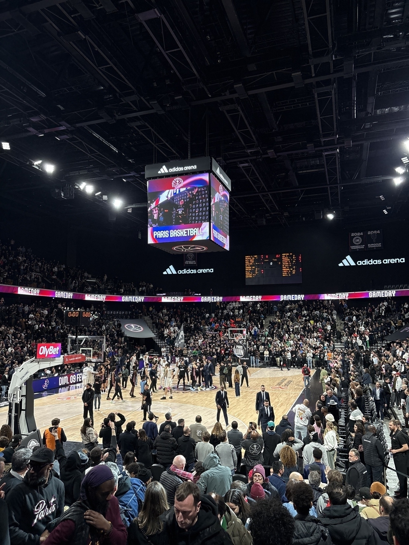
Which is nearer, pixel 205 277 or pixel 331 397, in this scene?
pixel 331 397

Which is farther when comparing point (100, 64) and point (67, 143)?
point (67, 143)

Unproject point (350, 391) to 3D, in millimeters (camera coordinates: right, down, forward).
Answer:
(4802, 3934, 12430)

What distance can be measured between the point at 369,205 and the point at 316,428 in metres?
23.4

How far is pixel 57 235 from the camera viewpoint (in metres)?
32.0

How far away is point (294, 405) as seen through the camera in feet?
50.5

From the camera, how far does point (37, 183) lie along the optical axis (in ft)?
72.0

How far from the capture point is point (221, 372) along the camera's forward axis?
58.2 ft

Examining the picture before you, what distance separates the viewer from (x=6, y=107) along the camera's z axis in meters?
14.2

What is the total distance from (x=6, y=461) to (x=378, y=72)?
15460 mm

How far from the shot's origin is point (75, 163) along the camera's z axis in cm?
1911

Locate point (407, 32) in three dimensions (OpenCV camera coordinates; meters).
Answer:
(5.66, -6.70, 10.55)

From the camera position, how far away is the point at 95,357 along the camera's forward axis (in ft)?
76.9

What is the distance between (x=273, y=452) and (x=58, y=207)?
1049 inches

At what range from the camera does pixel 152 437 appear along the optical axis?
825cm

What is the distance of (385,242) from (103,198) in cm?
2378

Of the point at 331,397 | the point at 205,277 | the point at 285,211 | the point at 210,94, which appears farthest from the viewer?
the point at 205,277

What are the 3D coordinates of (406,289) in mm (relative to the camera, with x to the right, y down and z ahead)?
(16167, 1320, 30188)

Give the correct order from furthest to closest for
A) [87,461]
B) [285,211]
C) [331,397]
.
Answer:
1. [285,211]
2. [331,397]
3. [87,461]

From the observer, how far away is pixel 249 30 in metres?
11.3

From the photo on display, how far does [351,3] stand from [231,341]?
23846 mm

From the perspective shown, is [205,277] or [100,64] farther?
[205,277]

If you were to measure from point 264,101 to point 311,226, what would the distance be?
72.9 ft
